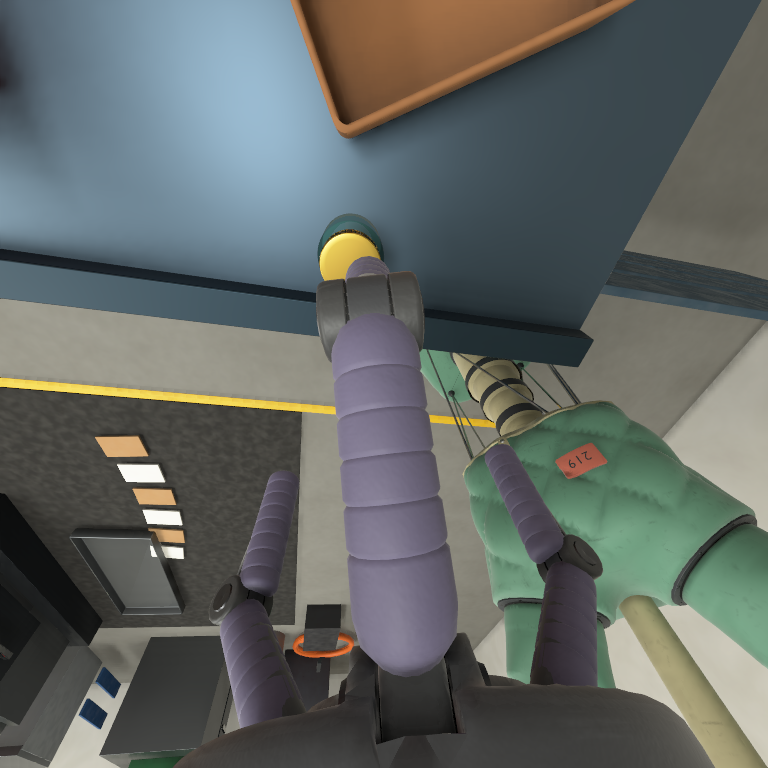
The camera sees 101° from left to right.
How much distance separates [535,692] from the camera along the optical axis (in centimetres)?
3.4

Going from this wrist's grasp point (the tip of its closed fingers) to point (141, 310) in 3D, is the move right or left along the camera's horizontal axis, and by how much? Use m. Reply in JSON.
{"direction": "left", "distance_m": 0.248}

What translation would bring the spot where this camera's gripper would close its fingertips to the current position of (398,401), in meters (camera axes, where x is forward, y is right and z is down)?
(-0.090, 0.001, -0.012)

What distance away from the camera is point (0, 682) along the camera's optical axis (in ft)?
6.33

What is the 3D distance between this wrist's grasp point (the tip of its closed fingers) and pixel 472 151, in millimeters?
291

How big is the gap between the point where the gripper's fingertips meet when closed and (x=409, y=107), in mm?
250

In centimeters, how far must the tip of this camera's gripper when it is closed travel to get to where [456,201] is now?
27.6

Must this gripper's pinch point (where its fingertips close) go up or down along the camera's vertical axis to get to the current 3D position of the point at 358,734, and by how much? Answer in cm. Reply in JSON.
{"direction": "down", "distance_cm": 2.0}

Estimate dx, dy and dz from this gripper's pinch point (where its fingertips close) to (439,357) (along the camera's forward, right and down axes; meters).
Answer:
(1.100, 0.215, -0.117)

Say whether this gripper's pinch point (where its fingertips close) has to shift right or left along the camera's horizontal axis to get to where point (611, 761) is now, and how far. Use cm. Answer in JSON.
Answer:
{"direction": "right", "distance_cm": 2.1}

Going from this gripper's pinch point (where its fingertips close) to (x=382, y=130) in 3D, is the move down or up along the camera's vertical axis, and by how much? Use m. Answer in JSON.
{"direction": "up", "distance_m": 0.237}

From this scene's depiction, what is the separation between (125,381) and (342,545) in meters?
1.71

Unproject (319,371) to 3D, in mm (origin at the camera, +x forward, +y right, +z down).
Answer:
(1459, -297, -58)

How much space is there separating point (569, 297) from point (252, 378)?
4.454 ft

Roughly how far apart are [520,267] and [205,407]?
155.3cm

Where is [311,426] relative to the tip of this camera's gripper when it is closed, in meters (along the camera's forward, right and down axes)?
(1.510, -0.376, 0.206)

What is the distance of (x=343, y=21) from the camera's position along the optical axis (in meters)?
0.24

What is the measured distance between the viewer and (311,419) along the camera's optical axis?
1616 mm

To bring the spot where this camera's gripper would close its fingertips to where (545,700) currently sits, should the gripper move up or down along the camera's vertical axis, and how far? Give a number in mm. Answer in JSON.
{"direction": "down", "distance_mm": 19}

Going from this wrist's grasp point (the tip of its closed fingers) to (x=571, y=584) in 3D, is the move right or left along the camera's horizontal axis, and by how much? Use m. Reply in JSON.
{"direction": "right", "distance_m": 0.055}
